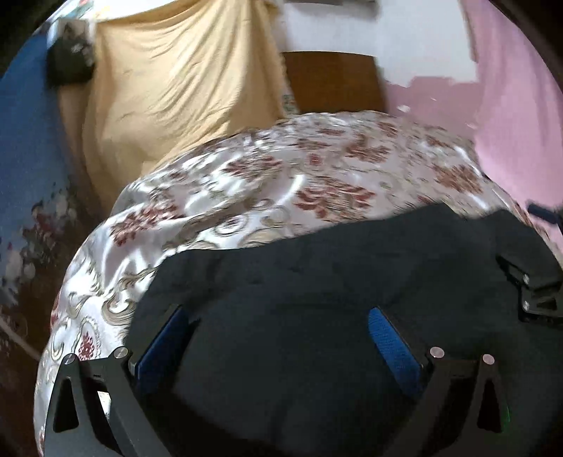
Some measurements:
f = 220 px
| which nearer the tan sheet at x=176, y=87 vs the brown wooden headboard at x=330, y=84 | tan sheet |
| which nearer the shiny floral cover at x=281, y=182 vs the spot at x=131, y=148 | shiny floral cover at x=281, y=182 |
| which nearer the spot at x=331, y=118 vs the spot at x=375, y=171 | spot at x=375, y=171 |
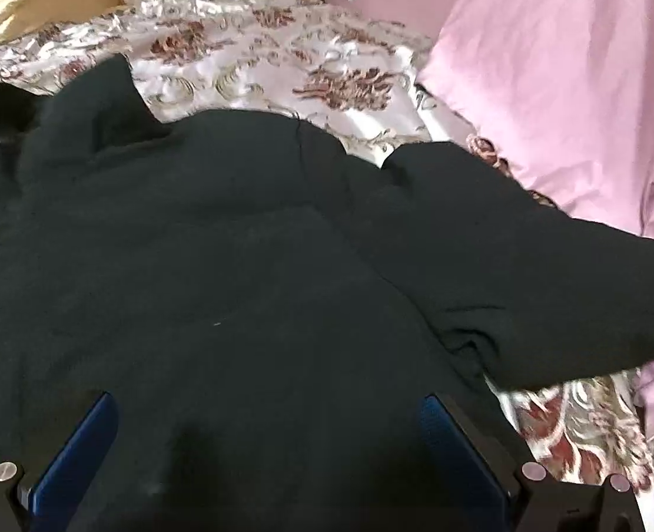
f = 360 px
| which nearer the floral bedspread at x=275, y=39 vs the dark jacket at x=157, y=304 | dark jacket |
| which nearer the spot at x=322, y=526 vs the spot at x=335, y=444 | spot at x=322, y=526 |
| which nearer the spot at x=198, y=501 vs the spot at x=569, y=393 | spot at x=198, y=501 |
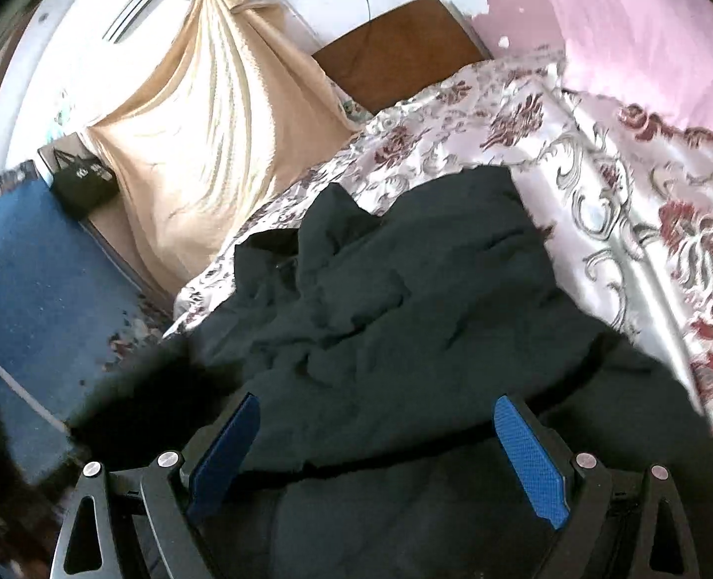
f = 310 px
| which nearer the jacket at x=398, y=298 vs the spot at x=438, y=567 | spot at x=438, y=567 |
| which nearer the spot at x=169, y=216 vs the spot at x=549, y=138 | spot at x=549, y=138 |
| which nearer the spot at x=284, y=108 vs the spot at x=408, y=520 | spot at x=408, y=520 |
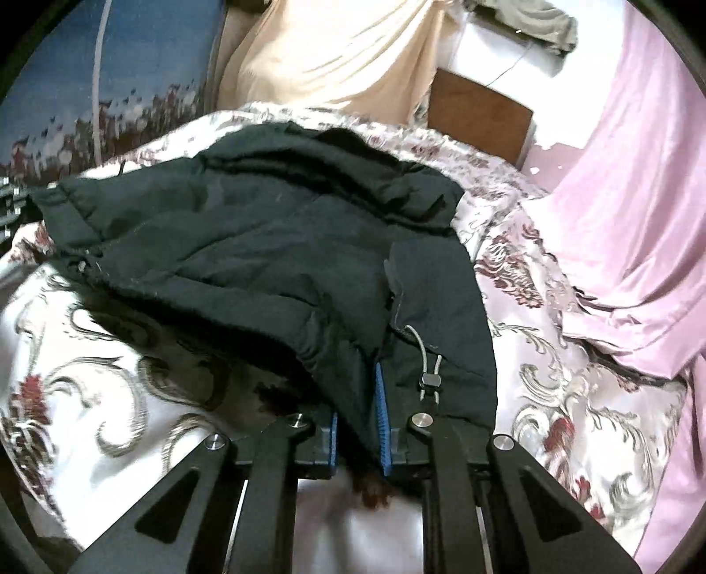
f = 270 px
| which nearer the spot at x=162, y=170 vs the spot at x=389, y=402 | spot at x=389, y=402 |
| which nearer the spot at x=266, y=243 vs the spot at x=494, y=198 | spot at x=266, y=243 |
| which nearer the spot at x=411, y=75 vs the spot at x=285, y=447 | spot at x=285, y=447 |
